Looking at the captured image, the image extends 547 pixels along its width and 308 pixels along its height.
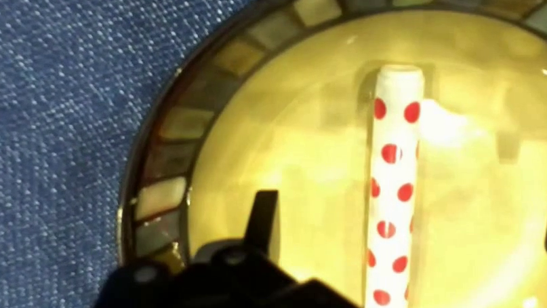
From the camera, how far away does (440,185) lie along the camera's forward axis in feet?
0.638

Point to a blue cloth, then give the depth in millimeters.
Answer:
[4,78], 216 millimeters

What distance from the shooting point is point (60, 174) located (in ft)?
0.750

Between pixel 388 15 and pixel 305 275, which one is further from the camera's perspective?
pixel 305 275

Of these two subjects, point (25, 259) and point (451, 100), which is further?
point (25, 259)

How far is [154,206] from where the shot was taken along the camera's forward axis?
0.171 metres

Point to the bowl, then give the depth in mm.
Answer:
(301,112), 185 mm

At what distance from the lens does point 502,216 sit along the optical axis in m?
0.194

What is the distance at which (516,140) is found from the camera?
7.07 inches

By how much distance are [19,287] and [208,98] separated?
6.34 inches

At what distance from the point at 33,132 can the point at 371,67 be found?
0.479ft

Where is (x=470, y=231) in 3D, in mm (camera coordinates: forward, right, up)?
(199, 81, -32)

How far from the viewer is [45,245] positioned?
24.3cm

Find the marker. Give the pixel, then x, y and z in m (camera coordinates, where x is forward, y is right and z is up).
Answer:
(394, 193), at (0.187, 0.046, -0.015)

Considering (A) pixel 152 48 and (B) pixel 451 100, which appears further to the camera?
(A) pixel 152 48

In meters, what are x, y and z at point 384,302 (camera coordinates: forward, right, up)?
(0.204, 0.046, -0.062)

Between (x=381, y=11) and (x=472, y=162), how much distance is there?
0.074m

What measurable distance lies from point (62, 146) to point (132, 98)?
39mm

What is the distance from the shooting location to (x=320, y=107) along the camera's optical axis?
18.5 centimetres

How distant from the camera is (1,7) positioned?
20.6 centimetres
